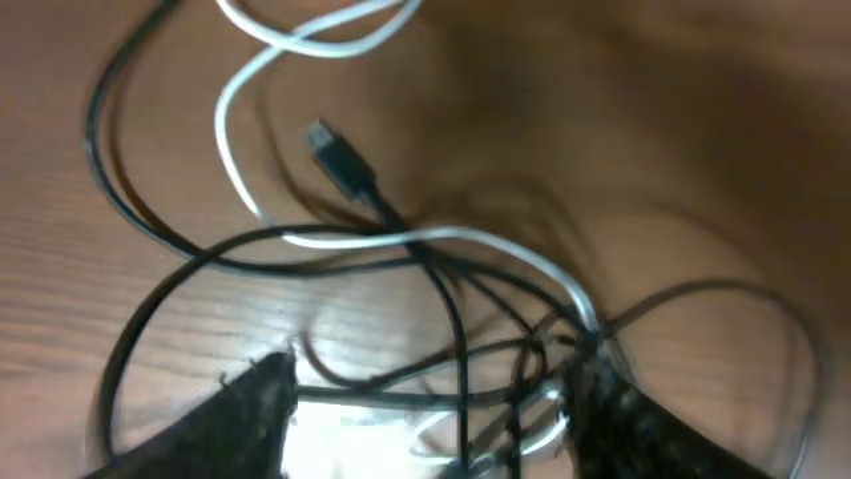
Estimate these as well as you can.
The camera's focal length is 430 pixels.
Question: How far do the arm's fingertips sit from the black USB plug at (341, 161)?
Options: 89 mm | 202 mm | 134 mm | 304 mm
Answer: 134 mm

